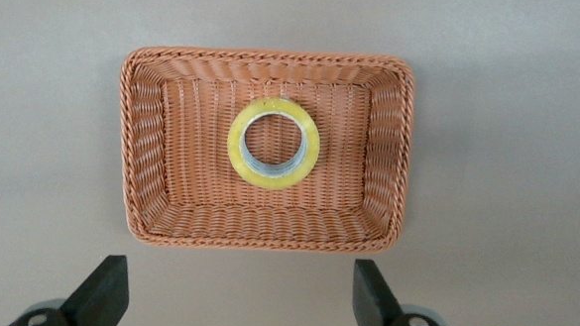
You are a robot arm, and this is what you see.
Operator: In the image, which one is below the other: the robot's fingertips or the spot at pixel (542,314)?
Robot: the spot at pixel (542,314)
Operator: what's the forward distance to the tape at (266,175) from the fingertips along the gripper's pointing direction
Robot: 31.4 centimeters
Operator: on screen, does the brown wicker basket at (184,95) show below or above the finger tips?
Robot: above
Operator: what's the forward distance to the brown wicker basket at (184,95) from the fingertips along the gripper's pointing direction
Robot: 35.2 centimeters
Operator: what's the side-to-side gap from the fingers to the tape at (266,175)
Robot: right: 1.0 centimeters
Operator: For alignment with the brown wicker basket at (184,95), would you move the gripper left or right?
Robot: left
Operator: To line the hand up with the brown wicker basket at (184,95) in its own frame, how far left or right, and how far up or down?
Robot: left: 9.7 centimeters, then up: 8.4 centimeters
